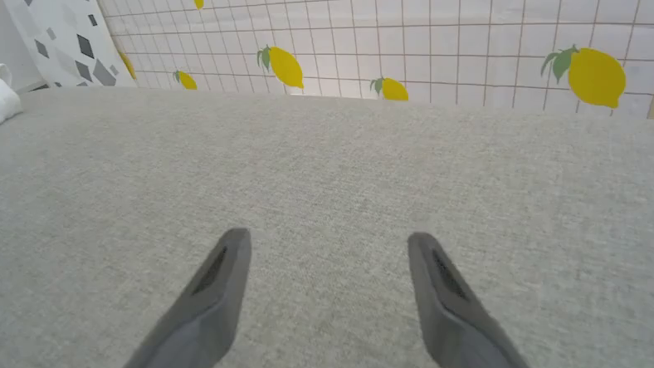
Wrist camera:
How long would a straight line from pixel (605,347) to pixel (300,307) be, in m? Leave out the unit. 0.085
Give an estimate of the distance between pixel (158,341) and pixel (489,218). Give it in m. Leave out the unit. 0.125
distance camera pixel (300,307)
Give it in m. Leave out the unit. 0.129
Find the distance between pixel (158,341) and the camera. Give it in m. Leave out the unit. 0.071
I'd like to know which is nearer the camera: pixel (365,220) or pixel (605,347). pixel (605,347)
please estimate depth for pixel (494,306)
Give it in m. Leave out the unit. 0.121
Can you tell if pixel (489,218) is more than 0.2 meters away from the camera? no
